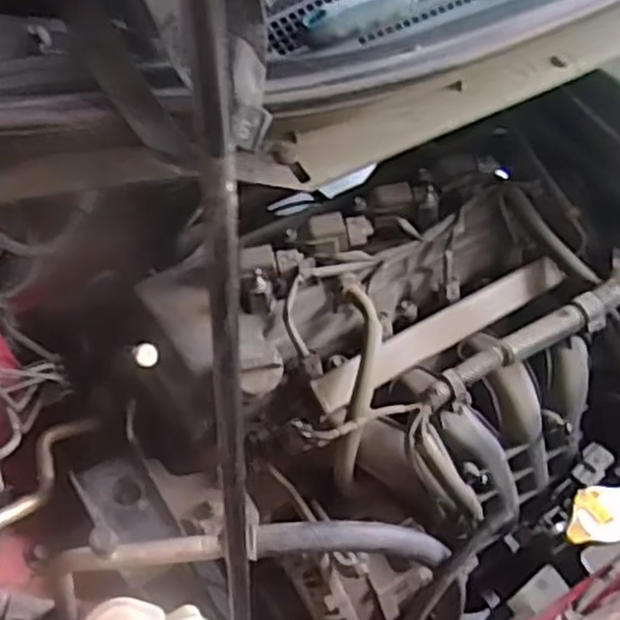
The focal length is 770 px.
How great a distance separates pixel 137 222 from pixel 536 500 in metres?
0.55

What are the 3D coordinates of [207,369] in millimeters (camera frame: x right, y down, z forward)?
(-91, 54, 679)

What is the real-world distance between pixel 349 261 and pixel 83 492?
0.33 m

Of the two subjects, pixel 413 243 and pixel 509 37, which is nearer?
pixel 509 37

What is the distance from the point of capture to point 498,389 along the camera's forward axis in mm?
721

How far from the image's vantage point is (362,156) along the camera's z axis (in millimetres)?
567

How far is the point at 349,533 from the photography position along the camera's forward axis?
518 millimetres

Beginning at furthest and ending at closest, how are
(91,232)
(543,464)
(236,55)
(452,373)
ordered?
1. (91,232)
2. (543,464)
3. (452,373)
4. (236,55)

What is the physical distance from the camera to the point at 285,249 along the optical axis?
0.75 meters

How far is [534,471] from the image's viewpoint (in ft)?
2.45

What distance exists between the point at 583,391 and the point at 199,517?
38.8 cm

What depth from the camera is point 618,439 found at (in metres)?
0.80

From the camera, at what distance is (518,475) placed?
0.75m

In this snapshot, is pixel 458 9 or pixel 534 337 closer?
pixel 458 9

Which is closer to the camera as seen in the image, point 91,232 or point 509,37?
point 509,37

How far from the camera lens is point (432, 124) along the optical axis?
587 mm

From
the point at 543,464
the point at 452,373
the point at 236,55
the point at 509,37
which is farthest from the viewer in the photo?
the point at 543,464

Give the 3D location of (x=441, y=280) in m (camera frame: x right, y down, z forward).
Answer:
(0.130, -0.028, 0.768)

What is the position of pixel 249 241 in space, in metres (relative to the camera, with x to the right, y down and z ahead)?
(-0.060, -0.067, 0.771)

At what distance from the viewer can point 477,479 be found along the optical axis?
0.70m

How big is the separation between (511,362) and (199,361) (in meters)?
0.28

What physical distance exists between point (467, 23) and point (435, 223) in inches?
10.32

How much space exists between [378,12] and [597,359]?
45.4cm
